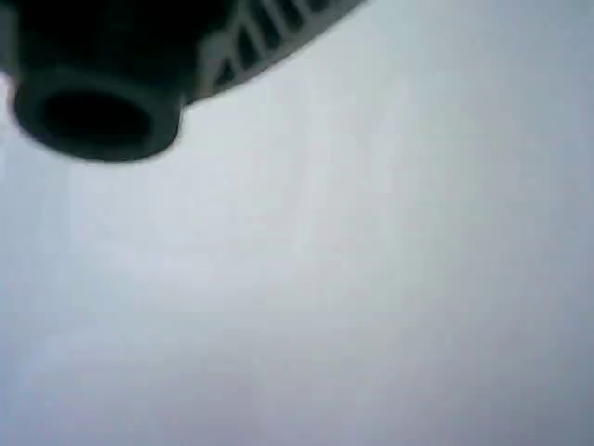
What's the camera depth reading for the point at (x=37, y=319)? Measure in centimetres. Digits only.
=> 22.8
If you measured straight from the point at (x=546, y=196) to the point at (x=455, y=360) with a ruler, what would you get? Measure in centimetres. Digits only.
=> 10.0
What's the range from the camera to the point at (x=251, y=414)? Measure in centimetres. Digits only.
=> 23.7
